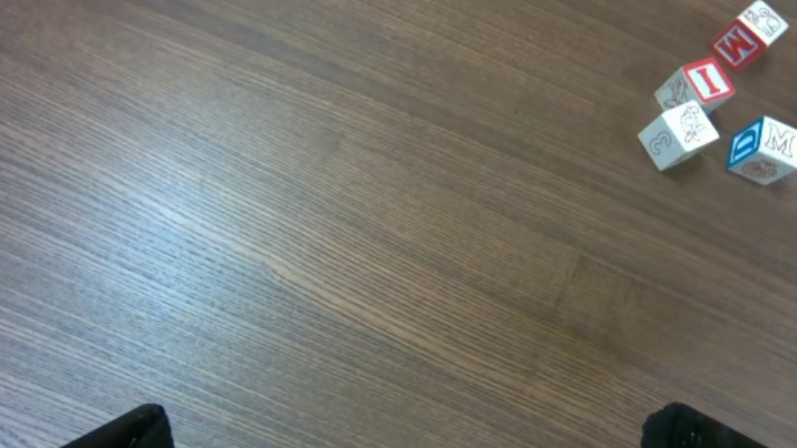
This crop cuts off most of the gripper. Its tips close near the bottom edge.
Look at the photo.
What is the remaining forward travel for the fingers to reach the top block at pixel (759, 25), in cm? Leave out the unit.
31.6
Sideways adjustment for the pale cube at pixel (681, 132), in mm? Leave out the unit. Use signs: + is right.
166
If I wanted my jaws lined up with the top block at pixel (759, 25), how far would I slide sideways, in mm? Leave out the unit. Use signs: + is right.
242
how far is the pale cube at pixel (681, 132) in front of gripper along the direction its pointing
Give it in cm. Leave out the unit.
24.5
